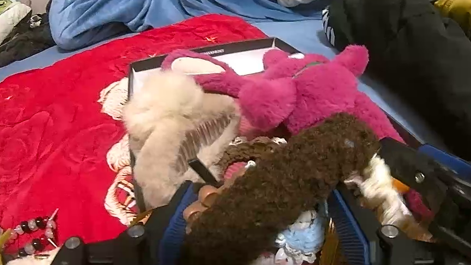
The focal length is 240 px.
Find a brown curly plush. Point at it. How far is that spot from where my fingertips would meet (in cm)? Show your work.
Where the fingertips would meet: pixel (261, 182), depth ≈ 13.1 cm
Brown curly plush: pixel (287, 181), depth ≈ 9.1 cm
Forward = object depth − fingertip depth = 9.1 − 13.1 = -4.0 cm
Right of the fingertips ≈ 1.1 cm
Down from the fingertips ≈ -1.1 cm
Total distance = √(forward² + right² + down²) = √((-4.0)² + 1.1² + (-1.1)²) = 4.3 cm
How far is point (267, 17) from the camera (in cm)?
64.3
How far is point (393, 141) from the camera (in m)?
0.122
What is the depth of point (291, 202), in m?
0.088
